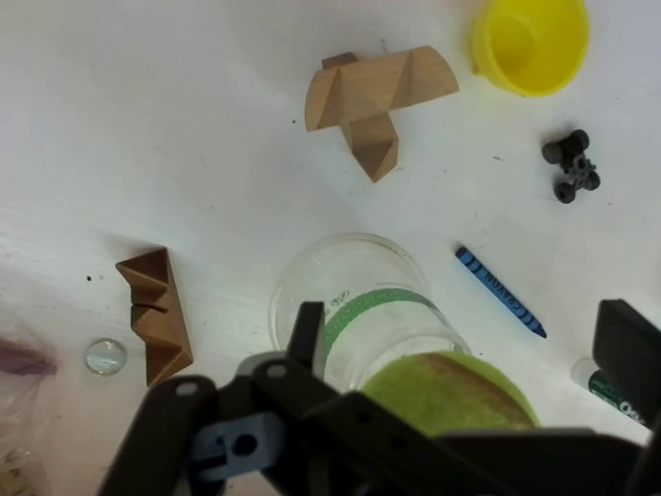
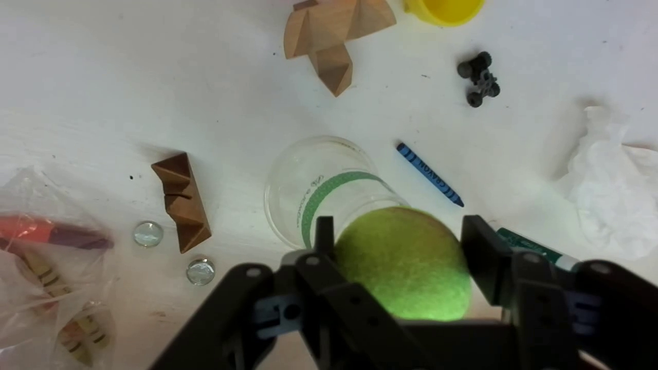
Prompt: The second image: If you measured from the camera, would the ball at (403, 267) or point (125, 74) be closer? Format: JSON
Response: {"result": "ball at (403, 267)"}

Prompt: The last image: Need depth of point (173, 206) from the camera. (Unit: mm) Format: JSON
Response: {"result_mm": 246}

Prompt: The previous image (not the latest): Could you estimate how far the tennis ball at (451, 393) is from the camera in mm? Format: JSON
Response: {"result_mm": 134}

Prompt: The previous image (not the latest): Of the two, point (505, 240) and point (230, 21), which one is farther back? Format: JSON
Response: {"result": "point (505, 240)"}

